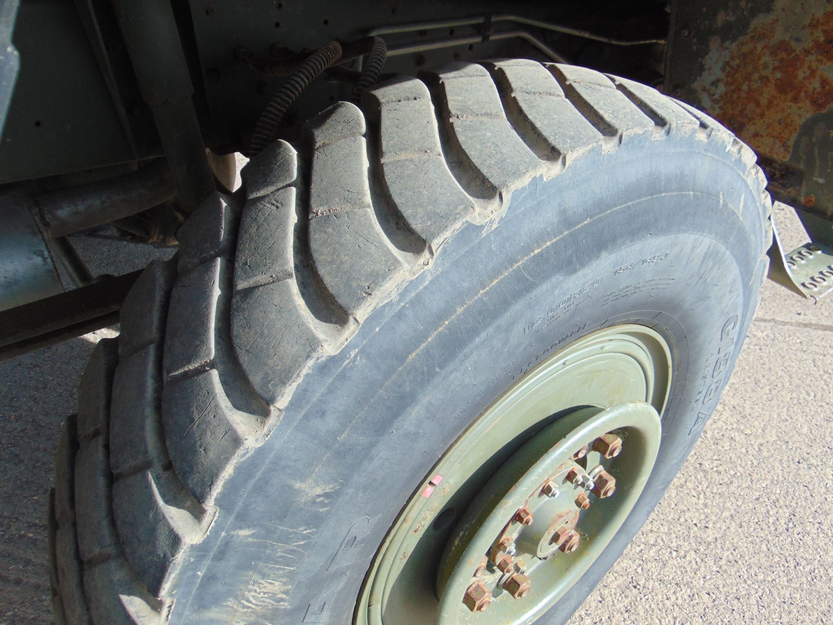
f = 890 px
Distance of the tire tread block at [345, 211] from the lens? Tell me briefly.
Answer:
It's about 91.8 cm away.
At what distance from the camera does the spot at pixel [420, 136] appear? Tell me briefly.
Answer:
The camera is 97.5 cm from the spot at pixel [420, 136].
Quick one: depth of the spot at pixel [165, 501]? Tell me briefly.
Answer:
I'd say 87.4 cm.
Depth estimate for the spot at pixel [321, 241], please. Tell me briefly.
Answer:
Looks like 90.2 cm.
How much distance lies between the spot at pixel [165, 501] and the tire tread block at [345, 211], point to point? Tell me briefly.
Answer:
The distance is about 34.0 cm.
What is the distance between the camera and the spot at pixel [217, 504]? Tell me briefly.
Answer:
86.4 cm, roughly.
